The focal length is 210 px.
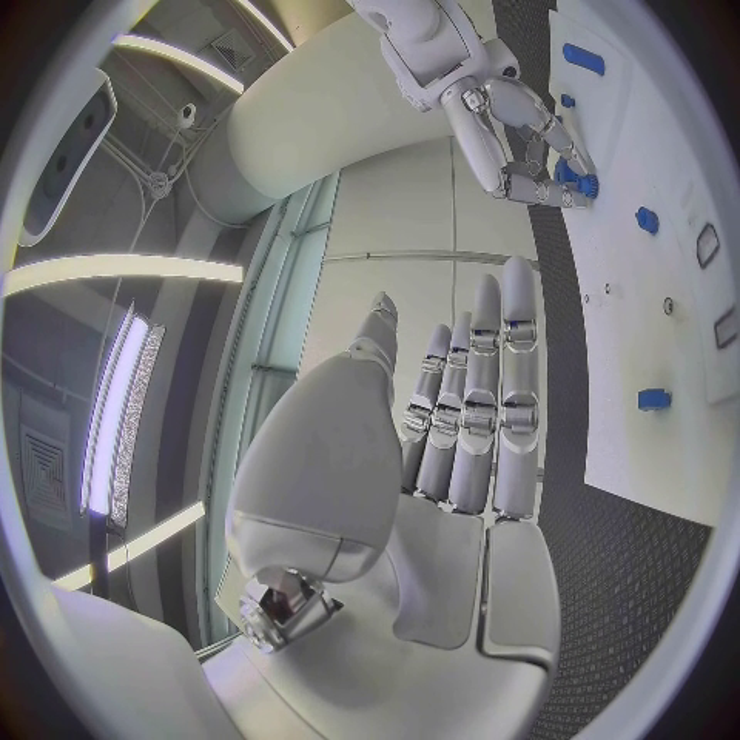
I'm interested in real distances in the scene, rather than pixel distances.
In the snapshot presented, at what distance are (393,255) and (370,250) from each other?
158 millimetres

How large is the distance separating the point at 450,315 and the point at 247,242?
1799 mm

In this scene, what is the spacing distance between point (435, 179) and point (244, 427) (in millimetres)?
2222

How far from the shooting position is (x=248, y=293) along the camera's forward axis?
154.1cm

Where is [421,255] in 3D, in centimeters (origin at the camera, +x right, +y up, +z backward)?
(26.6, 52.5, -107.6)

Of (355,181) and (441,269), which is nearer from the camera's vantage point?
(441,269)

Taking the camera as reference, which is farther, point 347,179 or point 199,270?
point 347,179

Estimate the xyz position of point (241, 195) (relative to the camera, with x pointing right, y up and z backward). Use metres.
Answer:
(-1.098, 1.184, -1.299)

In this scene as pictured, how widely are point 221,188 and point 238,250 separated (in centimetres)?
50.8

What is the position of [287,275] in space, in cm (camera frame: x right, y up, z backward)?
(-81.7, 74.4, -180.8)

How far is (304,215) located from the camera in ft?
6.11

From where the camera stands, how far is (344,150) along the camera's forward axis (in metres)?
1.10

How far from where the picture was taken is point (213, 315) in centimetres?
147.7

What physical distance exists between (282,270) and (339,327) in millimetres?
1089

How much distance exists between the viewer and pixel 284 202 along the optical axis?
165.4cm

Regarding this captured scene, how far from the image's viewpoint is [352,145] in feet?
3.52

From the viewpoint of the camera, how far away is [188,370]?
4.379ft

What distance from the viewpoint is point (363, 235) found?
124.2 cm

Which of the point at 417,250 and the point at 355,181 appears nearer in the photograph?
the point at 417,250

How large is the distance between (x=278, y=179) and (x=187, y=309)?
1.11m

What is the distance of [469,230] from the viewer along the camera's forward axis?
1.00 metres
